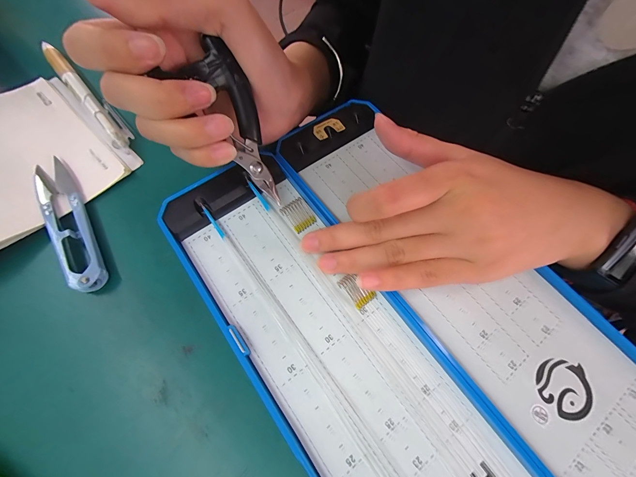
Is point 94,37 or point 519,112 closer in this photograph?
point 94,37

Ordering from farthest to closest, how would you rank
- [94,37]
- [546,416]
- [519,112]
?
[519,112], [546,416], [94,37]

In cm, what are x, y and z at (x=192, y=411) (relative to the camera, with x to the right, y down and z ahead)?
(-6.4, 8.9, 14.2)

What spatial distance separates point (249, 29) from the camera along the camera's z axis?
0.140m

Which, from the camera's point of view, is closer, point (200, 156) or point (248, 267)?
point (200, 156)

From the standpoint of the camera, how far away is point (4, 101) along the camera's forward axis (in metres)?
0.214

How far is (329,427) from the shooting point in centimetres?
14.0

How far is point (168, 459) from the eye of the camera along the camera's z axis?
0.134 metres

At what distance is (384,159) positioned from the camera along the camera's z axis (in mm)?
206

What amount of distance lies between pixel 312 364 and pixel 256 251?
0.243 ft

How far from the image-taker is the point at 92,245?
0.566 ft

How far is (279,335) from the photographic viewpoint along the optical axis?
0.156 metres

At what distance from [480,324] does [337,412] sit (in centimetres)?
9.5

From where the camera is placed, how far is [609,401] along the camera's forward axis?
14.7 centimetres

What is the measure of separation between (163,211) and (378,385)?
16.5 cm

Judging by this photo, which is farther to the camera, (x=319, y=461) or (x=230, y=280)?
(x=230, y=280)

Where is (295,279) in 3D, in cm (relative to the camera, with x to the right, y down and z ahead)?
(-1.4, 2.5, 16.9)

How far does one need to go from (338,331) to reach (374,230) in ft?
0.201

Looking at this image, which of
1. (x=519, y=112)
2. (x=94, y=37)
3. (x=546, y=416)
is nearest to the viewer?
(x=94, y=37)

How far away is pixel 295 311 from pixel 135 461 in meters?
0.104

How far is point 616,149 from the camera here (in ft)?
0.509

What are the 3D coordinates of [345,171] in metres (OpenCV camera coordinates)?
(0.020, -0.048, 0.200)

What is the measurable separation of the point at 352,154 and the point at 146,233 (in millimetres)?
154
